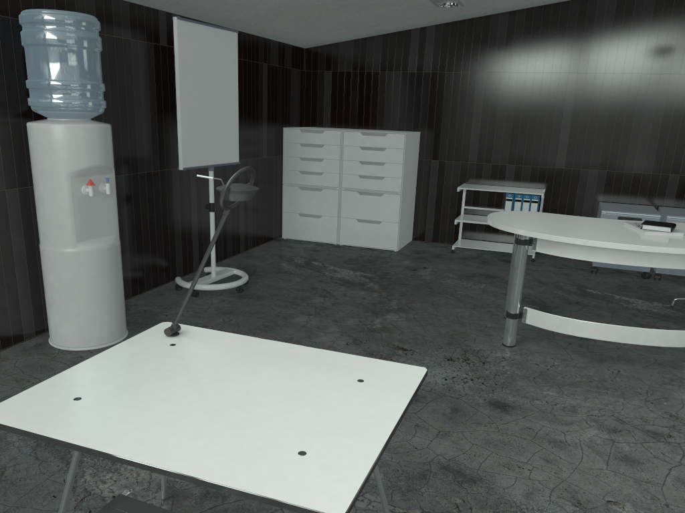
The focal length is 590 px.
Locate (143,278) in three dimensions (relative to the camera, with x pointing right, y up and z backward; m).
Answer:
(-1.46, -0.16, -4.35)

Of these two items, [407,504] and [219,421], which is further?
[407,504]

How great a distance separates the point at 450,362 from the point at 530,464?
0.98 metres

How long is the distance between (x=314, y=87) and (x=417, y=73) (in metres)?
1.16

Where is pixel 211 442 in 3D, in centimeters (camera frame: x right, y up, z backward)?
(-28, -40, -129)

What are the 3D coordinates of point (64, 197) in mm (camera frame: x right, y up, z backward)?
(-1442, 307, -3077)

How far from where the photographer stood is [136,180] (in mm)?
4140

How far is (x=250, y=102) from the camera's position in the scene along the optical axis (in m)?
5.48

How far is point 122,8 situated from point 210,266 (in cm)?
196

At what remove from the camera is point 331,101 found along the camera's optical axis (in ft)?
21.2

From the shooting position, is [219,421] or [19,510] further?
[19,510]

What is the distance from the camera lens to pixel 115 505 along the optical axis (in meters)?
1.45

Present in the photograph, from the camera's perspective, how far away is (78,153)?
305 centimetres

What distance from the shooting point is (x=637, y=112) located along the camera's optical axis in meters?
5.45

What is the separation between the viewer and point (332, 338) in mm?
3637

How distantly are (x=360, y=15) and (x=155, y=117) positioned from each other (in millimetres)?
2024

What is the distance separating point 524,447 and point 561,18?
444 centimetres

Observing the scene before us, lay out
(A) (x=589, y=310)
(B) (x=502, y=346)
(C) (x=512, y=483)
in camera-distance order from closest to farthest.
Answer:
(C) (x=512, y=483)
(B) (x=502, y=346)
(A) (x=589, y=310)

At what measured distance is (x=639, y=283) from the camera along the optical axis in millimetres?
5083

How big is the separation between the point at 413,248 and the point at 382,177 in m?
0.89

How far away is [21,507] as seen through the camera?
2.06 m

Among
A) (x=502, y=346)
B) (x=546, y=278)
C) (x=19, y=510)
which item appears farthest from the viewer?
(x=546, y=278)

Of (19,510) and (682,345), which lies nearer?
(19,510)
